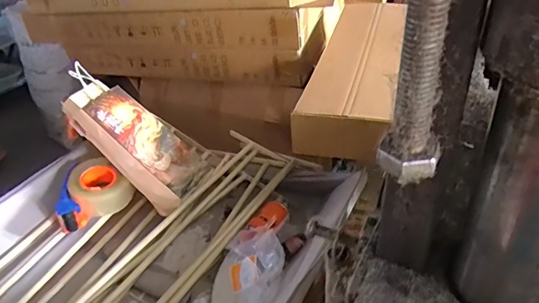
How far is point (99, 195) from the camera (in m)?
0.950
